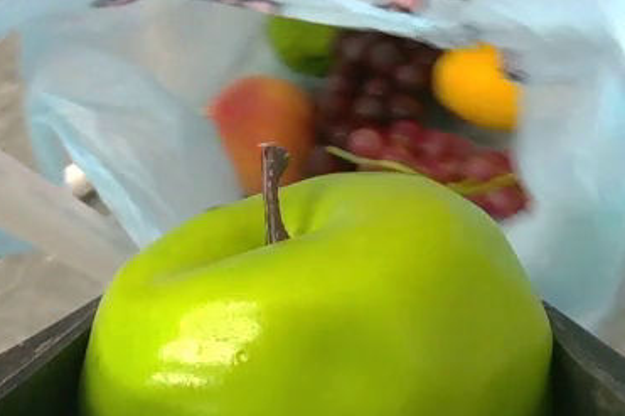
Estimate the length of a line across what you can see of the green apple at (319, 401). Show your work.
True size ~ 6.8 cm
Edge pixels: (83, 401), (548, 401)
Size in pixels = 548 - 83 = 465 px
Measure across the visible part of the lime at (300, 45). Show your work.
True size ~ 4.2 cm
Edge pixels: (268, 36), (331, 54)
Size in pixels = sqrt((331 - 268)**2 + (54 - 36)**2) = 66 px
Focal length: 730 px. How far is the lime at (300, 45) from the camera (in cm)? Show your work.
Distance = focal length * true size / size in pixels = 730 * 4.2 / 66 = 46.5 cm
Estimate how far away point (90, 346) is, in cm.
11.1
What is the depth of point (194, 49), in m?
0.426
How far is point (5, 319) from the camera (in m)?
0.554
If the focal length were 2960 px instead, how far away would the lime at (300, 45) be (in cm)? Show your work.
Distance = focal length * true size / size in pixels = 2960 * 4.2 / 66 = 188.4 cm
